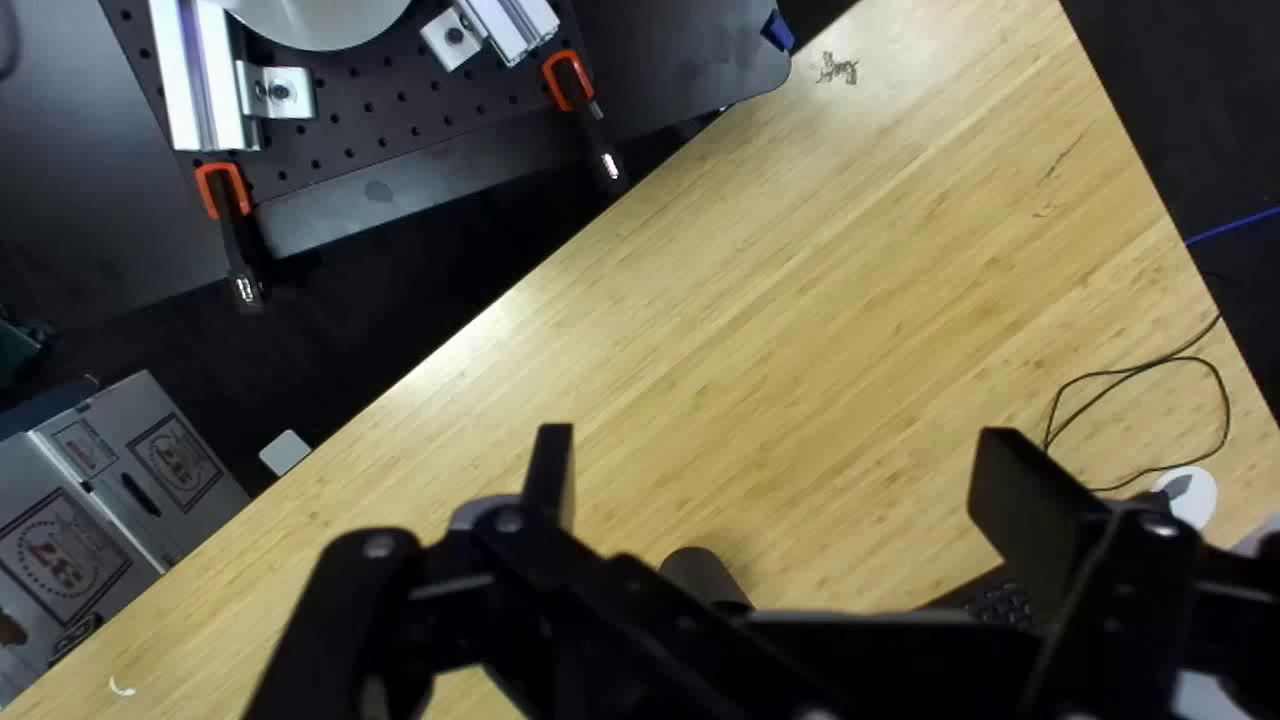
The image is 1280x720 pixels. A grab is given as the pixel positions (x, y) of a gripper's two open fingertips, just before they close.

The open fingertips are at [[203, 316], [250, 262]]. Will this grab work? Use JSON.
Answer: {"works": false, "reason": "finger_hits_object"}

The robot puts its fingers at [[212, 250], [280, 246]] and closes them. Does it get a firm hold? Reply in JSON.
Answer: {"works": true}

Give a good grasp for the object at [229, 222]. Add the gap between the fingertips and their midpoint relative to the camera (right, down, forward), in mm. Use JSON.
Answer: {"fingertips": [[216, 238], [267, 233]], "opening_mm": 35, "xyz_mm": [-287, -92, 530]}

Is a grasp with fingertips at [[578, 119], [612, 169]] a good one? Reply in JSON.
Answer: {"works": false, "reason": "too_narrow"}

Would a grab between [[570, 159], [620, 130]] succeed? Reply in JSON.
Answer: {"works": true}

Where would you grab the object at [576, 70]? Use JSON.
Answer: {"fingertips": [[566, 134], [614, 109]]}

